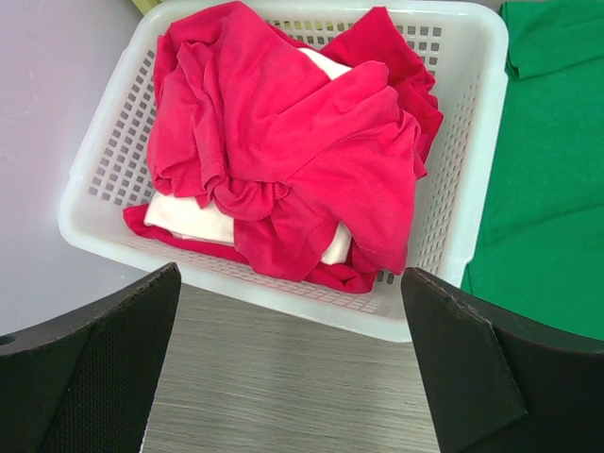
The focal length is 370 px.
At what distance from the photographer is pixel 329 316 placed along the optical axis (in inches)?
9.66

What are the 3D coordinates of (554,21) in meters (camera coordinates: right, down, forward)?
(0.253, -0.209, 0.369)

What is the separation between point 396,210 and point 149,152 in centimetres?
24.4

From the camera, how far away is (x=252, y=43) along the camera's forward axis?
32.7cm

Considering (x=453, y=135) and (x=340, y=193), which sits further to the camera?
(x=453, y=135)

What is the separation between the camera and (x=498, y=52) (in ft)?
0.879

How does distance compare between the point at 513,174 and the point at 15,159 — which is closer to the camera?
the point at 15,159

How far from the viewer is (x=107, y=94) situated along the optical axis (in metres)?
0.361

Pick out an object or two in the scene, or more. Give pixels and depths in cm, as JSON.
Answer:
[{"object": "crumpled red t-shirts", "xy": [283, 151], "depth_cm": 28.6}]

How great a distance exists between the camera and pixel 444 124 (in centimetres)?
33.8

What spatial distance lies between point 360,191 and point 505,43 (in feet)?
0.495

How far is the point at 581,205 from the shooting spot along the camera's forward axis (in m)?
0.317

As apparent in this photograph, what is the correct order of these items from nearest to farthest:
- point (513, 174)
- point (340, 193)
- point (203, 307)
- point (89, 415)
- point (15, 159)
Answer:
point (89, 415) → point (340, 193) → point (15, 159) → point (513, 174) → point (203, 307)

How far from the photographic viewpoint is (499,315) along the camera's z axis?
9.4 cm

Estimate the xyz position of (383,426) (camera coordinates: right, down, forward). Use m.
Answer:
(0.068, 0.167, 0.311)

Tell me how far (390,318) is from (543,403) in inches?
6.81

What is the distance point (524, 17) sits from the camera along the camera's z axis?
1.238 ft

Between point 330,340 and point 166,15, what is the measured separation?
363 mm
